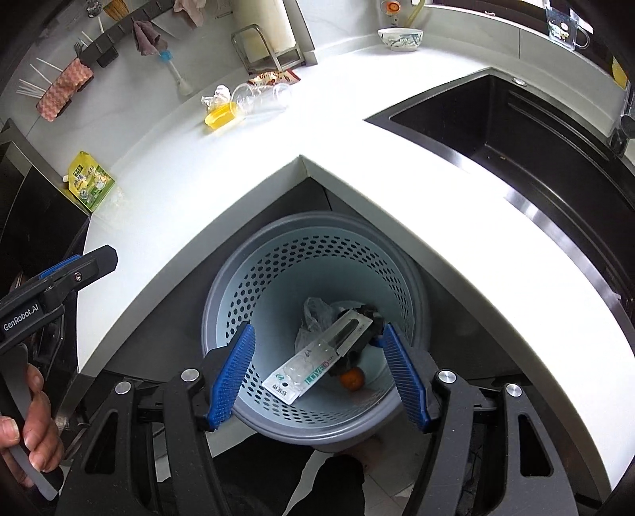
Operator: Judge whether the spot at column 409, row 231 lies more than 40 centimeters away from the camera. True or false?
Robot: false
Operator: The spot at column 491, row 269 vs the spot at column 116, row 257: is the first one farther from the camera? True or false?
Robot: true
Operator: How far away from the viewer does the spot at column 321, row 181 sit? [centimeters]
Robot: 26.9 centimeters
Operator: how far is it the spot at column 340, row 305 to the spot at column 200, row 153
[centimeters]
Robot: 38.9 centimeters
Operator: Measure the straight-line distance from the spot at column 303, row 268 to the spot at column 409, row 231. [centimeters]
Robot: 22.4 centimeters
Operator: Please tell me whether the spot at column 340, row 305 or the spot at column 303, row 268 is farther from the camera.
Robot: the spot at column 340, row 305
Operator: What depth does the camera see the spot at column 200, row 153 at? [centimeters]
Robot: 35.1 centimeters
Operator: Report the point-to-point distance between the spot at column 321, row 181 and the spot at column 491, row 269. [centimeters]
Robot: 20.1 centimeters
